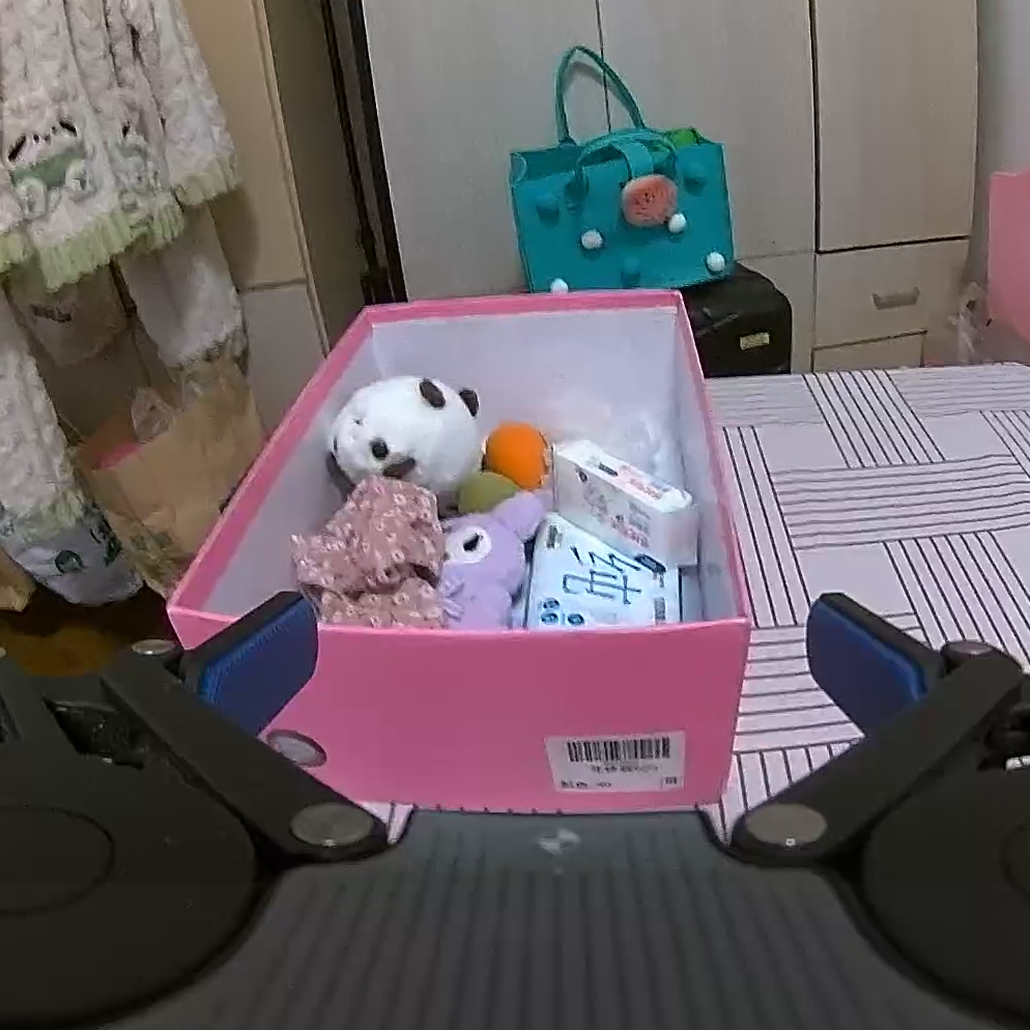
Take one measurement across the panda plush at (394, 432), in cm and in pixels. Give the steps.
True size: about 8.4 cm
Edges: (334, 417), (483, 454)
Size in the image = sqrt((483 - 334)^2 + (454 - 417)^2) = 154 px
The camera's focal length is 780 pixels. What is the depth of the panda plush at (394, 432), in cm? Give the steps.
Depth = focal length * true size / size in the image = 780 * 8.4 / 154 = 42.5 cm
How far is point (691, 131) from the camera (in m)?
1.106
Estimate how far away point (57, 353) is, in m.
1.215
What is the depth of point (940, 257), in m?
1.307
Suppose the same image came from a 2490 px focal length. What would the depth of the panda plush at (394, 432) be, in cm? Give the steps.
Depth = focal length * true size / size in the image = 2490 * 8.4 / 154 = 135.8 cm
